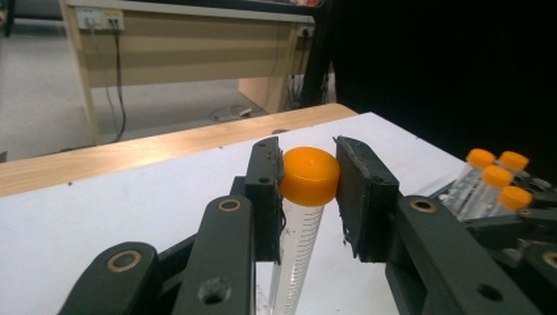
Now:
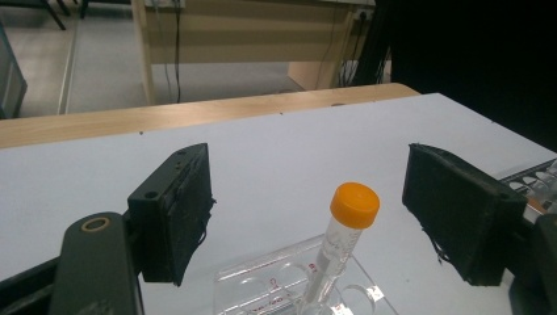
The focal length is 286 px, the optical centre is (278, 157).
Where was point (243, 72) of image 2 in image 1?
[193, 89]
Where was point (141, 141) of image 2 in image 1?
[69, 193]
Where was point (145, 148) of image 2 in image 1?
[74, 202]
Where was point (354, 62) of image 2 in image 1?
[301, 76]
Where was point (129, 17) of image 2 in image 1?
[63, 35]
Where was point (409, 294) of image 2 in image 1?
out of view
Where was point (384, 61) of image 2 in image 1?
[328, 74]
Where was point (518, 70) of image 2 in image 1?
[440, 83]
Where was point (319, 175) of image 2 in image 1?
hidden
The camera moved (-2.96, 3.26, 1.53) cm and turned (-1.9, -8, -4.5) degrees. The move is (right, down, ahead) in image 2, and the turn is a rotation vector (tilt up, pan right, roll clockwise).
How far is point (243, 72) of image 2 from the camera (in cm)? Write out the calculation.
In image 1: (193, 89)
Lens distortion: small
Without the rotation = (193, 89) rotated by (1.9, 8, 4.5) degrees = (240, 76)
Parallax in y = 76 - 72 = 4 px, too small to triangulate
Depth by eye: about 239.4 cm
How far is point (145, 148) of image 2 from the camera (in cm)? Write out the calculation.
In image 1: (74, 202)
Lens distortion: small
Without the rotation = (74, 202) rotated by (1.9, 8, 4.5) degrees = (127, 176)
Parallax in y = 176 - 148 = 28 px
Pixels from centre = 176 - 157 = 19 px
Depth = (focal length * move down - pixels from centre * move ahead) / parallax = (286 * 3.26 - 19 * 1.53) / 28 = (932.36 - 29.07) / 28 = 903.29 / 28 = 32.3 cm
